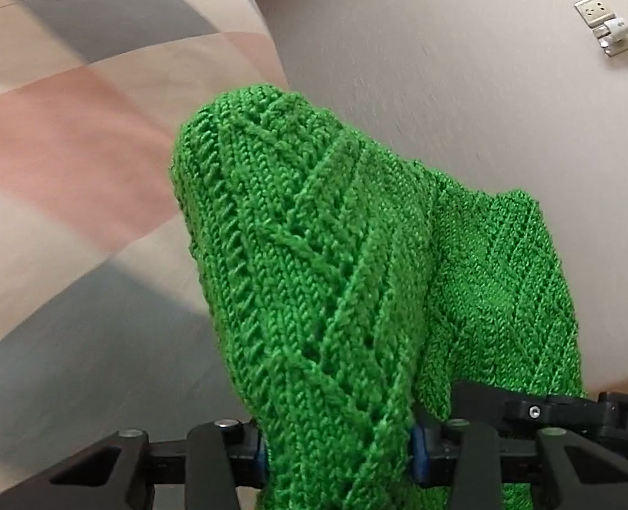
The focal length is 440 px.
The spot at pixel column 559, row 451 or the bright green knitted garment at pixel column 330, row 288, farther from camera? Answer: The bright green knitted garment at pixel column 330, row 288.
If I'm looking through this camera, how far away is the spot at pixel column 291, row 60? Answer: ~147.2 centimeters.
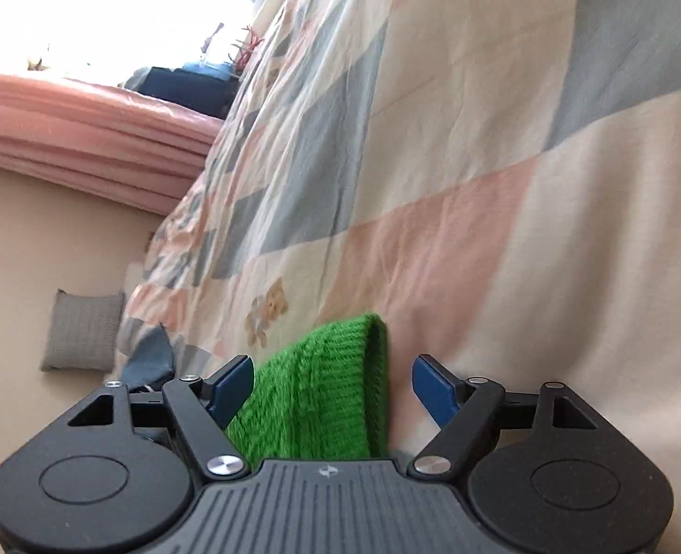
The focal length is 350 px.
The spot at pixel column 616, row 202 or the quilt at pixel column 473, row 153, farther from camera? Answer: The quilt at pixel column 473, row 153.
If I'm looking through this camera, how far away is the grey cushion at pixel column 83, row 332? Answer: ~125.9 centimeters.
